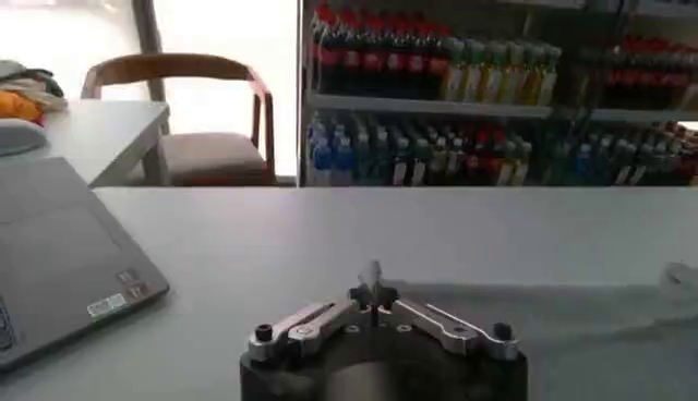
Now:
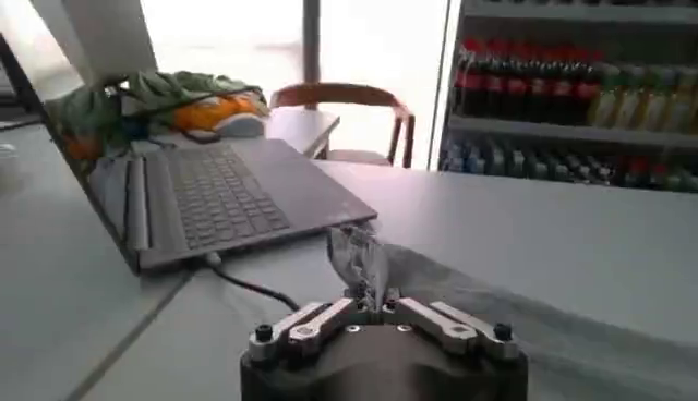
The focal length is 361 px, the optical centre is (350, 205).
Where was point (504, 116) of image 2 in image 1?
[363, 92]
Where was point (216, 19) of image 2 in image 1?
out of view
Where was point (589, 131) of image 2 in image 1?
[442, 105]
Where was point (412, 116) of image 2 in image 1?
[269, 93]
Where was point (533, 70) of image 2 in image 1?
[388, 44]
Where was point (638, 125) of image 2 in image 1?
[482, 98]
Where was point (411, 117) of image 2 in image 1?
[268, 94]
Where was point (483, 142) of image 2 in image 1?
[348, 117]
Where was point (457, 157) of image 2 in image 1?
[322, 136]
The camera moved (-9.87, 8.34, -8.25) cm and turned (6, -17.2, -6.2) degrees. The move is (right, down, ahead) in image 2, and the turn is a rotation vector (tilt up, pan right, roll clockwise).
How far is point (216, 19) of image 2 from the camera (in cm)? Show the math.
Match in image 1: out of view, so can't triangulate
Estimated depth ~ 185.5 cm
